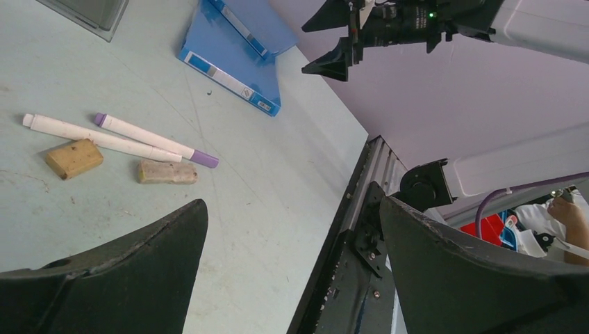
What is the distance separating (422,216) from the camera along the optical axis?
11.3 cm

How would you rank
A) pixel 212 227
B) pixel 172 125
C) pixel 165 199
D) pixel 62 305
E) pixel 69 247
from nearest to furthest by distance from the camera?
pixel 62 305, pixel 69 247, pixel 165 199, pixel 212 227, pixel 172 125

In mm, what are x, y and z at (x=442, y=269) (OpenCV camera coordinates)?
(43, 29, 86)

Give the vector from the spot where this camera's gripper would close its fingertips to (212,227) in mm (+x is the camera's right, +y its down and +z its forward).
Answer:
(-82, 42, 149)

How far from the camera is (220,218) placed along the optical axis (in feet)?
1.016

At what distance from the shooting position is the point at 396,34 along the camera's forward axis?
0.430 m

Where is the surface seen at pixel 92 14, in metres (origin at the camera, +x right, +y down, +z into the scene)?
(-0.206, -0.155, 0.299)

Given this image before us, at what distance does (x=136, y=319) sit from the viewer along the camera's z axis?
83 mm

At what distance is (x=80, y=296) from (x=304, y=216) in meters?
0.351

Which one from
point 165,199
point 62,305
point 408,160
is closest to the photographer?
point 62,305

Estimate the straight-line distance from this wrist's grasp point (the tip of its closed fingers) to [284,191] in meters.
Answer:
0.255

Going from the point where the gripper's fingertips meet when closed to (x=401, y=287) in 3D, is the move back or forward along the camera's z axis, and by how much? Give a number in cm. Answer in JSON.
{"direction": "back", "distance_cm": 2.9}

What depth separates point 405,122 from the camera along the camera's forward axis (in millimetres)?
733

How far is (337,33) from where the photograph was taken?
0.688 meters

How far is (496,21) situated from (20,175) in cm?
50.3

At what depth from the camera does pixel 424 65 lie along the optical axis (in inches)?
26.01

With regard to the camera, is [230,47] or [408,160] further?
[408,160]

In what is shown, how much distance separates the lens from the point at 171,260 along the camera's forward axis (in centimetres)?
10.6

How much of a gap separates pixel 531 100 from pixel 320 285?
1.971 ft

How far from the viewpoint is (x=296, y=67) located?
62.8cm

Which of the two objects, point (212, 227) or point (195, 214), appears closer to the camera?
point (195, 214)

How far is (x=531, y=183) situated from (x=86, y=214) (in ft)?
1.592

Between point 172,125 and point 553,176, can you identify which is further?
point 553,176

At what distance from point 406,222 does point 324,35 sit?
67.3 centimetres

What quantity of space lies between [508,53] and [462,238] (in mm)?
679

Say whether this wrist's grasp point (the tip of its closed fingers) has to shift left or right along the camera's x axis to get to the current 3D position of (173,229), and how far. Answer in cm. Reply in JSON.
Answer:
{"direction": "left", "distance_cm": 4.3}

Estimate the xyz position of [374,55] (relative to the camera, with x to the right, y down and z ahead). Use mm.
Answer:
(181, -259, 685)
